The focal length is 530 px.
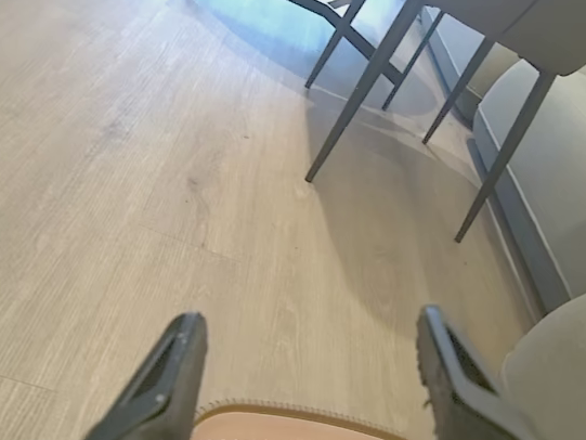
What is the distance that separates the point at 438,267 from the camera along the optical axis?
109.1cm

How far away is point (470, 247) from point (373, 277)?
367mm

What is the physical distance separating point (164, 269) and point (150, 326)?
10.9cm

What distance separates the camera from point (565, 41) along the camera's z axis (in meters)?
0.945

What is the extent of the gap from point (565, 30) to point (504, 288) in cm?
53.3

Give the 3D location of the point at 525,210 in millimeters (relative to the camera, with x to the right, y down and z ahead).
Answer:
(571, -24, 1266)

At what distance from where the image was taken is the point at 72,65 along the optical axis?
42.49 inches

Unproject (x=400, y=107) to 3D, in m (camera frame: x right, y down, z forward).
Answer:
(0.343, -0.359, 1.696)

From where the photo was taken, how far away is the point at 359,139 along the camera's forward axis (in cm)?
139.5

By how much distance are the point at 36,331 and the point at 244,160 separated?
0.562m

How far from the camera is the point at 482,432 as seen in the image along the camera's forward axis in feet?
0.245

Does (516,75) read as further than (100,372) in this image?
Yes

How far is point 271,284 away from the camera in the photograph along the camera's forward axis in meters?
0.845

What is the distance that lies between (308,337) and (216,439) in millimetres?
312

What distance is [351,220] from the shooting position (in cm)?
108.7

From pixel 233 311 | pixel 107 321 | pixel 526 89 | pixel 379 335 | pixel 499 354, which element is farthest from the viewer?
pixel 526 89

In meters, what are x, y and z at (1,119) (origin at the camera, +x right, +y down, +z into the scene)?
(-0.466, -0.160, 0.878)

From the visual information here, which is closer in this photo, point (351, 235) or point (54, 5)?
point (351, 235)

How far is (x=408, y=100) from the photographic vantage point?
177.9cm

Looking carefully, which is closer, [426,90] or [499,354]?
[499,354]

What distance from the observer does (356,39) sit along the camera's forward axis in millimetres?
1759

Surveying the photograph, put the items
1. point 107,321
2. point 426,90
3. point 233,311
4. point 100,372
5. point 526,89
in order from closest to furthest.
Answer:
point 100,372 < point 107,321 < point 233,311 < point 526,89 < point 426,90

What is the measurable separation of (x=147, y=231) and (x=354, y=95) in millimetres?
503
